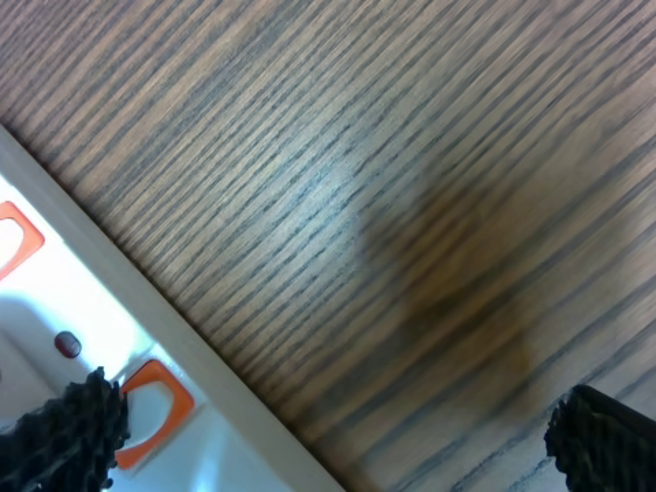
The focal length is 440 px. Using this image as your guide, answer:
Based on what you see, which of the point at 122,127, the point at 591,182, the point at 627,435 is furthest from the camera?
the point at 122,127

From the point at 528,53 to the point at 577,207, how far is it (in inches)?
1.55

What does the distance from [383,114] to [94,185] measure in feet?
0.272

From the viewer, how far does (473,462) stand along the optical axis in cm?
11.3

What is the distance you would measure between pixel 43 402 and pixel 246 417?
0.043m

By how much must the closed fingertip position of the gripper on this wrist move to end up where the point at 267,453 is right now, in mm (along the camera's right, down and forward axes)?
(-19, 14, 10)

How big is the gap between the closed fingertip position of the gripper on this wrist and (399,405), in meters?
0.027

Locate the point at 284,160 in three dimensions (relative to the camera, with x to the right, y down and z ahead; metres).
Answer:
(-0.011, -0.023, 0.118)

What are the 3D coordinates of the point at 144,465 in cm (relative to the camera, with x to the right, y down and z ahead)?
(-4.1, 4.9, 10.1)

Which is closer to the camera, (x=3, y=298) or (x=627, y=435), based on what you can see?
(x=627, y=435)

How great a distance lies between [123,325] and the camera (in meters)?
0.106

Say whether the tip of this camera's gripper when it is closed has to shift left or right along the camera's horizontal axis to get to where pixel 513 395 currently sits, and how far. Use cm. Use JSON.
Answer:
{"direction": "right", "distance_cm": 4.3}

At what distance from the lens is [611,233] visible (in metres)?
0.105

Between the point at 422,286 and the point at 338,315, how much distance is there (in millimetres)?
23

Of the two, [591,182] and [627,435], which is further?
[591,182]

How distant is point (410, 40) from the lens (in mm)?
110

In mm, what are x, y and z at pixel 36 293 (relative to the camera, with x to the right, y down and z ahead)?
(-68, 11, 106)

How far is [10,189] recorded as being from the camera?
11.0 centimetres

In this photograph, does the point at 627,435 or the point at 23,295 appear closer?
the point at 627,435

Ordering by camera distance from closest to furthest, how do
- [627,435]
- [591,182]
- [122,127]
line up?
[627,435] < [591,182] < [122,127]

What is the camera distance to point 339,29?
113 mm

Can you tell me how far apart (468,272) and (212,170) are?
7.3cm

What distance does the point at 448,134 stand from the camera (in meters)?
0.110

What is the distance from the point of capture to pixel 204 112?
12.1 centimetres

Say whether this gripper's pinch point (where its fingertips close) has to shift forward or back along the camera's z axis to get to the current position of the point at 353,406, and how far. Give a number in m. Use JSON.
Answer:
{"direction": "forward", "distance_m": 0.023}

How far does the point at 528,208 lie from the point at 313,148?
5.6 cm

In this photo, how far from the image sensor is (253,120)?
119mm
